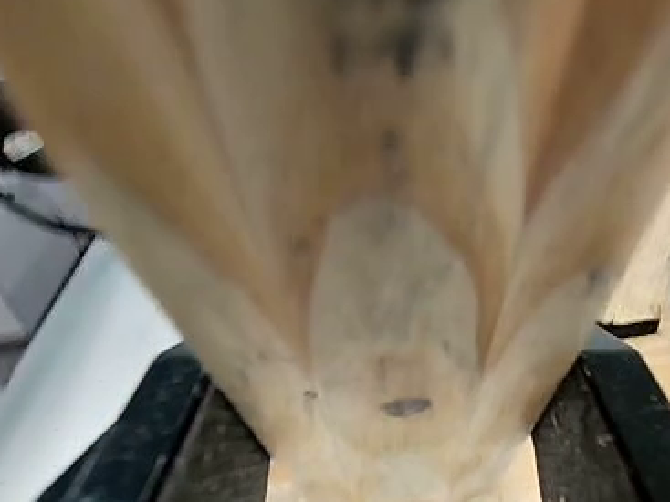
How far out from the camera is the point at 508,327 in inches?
2.24

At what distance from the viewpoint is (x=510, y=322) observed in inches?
2.22

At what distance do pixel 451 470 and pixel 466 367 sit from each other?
0.029 meters

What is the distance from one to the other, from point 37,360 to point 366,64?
369mm

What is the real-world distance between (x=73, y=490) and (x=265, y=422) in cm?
2.3

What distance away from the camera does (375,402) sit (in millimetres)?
66

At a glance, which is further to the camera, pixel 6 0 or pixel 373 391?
pixel 373 391

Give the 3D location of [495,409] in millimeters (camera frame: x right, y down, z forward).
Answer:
(21, 21, 69)

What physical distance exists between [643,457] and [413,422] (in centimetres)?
2.7

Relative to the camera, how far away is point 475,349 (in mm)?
59

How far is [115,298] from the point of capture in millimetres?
406

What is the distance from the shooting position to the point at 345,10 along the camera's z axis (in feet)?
0.126

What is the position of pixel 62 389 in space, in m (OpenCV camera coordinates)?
(-0.153, 0.079, 0.324)

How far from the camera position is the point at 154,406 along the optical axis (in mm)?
64

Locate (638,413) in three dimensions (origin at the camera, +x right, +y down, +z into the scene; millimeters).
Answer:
(34, 18, 58)

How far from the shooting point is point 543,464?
7.3 cm

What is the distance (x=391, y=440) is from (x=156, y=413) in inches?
1.19

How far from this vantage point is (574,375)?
2.58 inches
